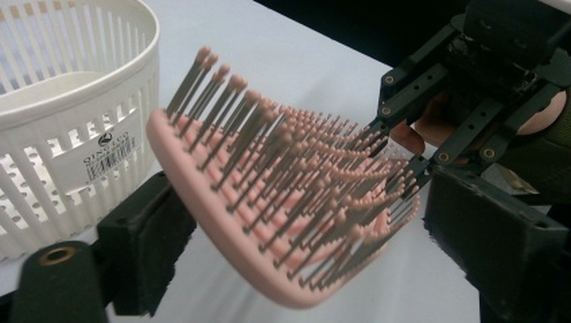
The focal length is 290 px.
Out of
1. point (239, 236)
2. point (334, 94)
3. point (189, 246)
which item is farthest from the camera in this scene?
point (334, 94)

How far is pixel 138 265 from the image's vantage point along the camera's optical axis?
0.196ft

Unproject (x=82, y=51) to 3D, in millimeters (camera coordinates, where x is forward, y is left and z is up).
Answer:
(216, 152, 82)

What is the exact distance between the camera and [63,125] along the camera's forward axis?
12.0 centimetres

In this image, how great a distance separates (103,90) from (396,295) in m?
0.220

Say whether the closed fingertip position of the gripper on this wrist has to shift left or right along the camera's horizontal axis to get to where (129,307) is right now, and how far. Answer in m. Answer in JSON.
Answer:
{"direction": "left", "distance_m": 0.043}

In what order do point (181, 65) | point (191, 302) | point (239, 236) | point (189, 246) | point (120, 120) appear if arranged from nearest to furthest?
point (239, 236) < point (120, 120) < point (191, 302) < point (189, 246) < point (181, 65)

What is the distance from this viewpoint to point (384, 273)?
0.218 metres

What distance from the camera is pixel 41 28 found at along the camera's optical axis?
0.627ft

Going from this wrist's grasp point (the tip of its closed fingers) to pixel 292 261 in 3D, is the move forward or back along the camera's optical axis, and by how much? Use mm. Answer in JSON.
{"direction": "back", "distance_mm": 36}

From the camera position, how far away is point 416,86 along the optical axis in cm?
17.6

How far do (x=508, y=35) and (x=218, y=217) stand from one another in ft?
0.565

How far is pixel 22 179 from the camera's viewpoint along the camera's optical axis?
0.475ft

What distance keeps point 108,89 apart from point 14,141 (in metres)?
0.039

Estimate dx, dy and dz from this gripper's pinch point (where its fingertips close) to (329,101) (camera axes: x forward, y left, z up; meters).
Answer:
(0.242, -0.043, 0.081)

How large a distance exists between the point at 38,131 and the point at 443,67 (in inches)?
8.13

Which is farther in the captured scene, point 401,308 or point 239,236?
point 401,308

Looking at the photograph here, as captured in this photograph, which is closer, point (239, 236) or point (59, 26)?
point (239, 236)

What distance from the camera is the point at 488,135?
0.530 feet

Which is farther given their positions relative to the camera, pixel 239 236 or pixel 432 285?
pixel 432 285

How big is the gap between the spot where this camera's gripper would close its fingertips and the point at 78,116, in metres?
0.102

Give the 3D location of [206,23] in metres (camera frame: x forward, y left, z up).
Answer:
(0.403, 0.109, 0.192)

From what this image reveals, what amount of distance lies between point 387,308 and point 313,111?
21.1 cm

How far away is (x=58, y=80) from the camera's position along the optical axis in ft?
0.714

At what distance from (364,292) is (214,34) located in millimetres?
356

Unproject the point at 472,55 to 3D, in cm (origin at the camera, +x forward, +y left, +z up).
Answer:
(16.9, -10.8, 6.2)

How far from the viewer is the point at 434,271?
9.14 inches
